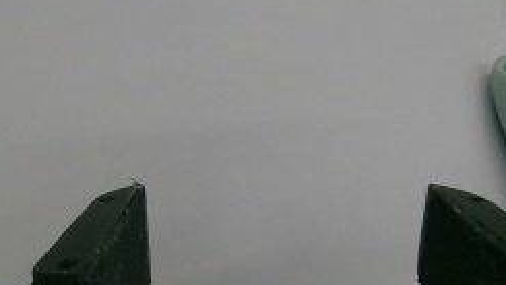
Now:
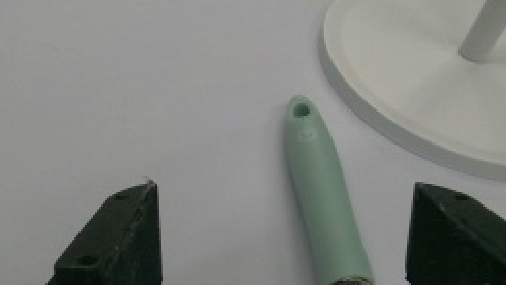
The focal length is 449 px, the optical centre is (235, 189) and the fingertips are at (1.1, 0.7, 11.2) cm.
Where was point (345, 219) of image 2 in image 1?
out of view
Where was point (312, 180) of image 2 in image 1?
out of view
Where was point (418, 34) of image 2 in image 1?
out of view
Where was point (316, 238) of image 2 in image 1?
out of view
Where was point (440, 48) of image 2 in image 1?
out of view
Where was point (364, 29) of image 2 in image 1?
out of view
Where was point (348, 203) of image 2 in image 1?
out of view
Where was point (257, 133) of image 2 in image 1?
[456, 85]
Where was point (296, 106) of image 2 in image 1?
[505, 64]
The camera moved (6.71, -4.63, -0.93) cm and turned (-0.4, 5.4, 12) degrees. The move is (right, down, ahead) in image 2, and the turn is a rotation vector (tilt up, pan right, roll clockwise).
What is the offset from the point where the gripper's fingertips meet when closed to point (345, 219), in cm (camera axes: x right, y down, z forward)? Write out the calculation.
Same point in image 1: out of view, so can't triangulate
Depth ≈ 19.1 cm
Right of the camera = (x − centre x) × depth / focal length = (345 − 235) × 19.1 / 449 = 4.7 cm
Down from the camera = (y − centre y) × depth / focal length = (219 − 189) × 19.1 / 449 = 1.3 cm
From the fingertips = (right, down, depth) − fingertips = (4.7, 1.3, 19.1) − (1.1, 0.7, 11.2) = (3.6, 0.6, 7.9) cm
Would closing now pinch that exact spot? no
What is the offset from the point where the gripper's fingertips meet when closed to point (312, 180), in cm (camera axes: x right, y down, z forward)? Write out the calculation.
Same point in image 1: out of view, so can't triangulate
Depth ≈ 20.8 cm
Right of the camera = (x − centre x) × depth / focal length = (312 − 235) × 20.8 / 449 = 3.6 cm
Down from the camera = (y − centre y) × depth / focal length = (180 − 189) × 20.8 / 449 = -0.4 cm
From the fingertips = (right, down, depth) − fingertips = (3.6, -0.4, 20.8) − (1.1, 0.7, 11.2) = (2.5, -1.1, 9.6) cm
Would closing now pinch that exact spot? no
